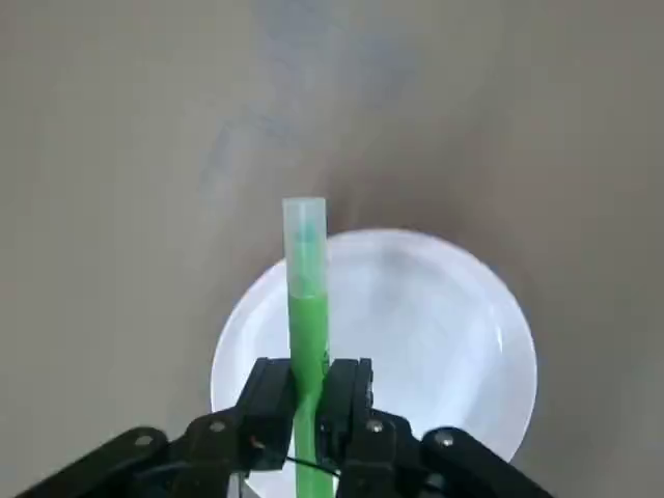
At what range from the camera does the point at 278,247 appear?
228mm

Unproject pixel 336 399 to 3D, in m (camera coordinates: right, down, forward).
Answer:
(0.000, 0.043, 0.118)

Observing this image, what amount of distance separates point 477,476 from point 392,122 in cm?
17.9

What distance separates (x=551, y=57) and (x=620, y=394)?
0.207m

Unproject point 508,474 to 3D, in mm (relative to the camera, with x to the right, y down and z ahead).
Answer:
(38, 48, 86)

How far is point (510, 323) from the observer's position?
8.83 inches

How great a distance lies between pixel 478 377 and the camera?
237 millimetres

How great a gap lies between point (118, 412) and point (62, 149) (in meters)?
0.155

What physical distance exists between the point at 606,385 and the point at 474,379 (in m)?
0.087

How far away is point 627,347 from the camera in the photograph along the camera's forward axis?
0.800 ft

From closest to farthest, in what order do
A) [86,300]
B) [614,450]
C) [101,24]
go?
[101,24], [86,300], [614,450]

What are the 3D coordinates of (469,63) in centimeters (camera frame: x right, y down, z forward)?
(7.2, -10.2, 21.5)

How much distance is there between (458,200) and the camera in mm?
227

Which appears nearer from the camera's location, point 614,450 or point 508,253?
point 508,253

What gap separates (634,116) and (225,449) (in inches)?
10.32

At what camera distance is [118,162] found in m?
0.217

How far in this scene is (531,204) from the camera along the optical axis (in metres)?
0.228

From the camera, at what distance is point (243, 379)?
23.3 cm

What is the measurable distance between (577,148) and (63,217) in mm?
290

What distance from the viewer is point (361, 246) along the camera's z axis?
8.65 inches

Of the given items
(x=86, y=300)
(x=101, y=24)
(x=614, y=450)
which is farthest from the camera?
(x=614, y=450)

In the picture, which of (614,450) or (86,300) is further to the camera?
(614,450)
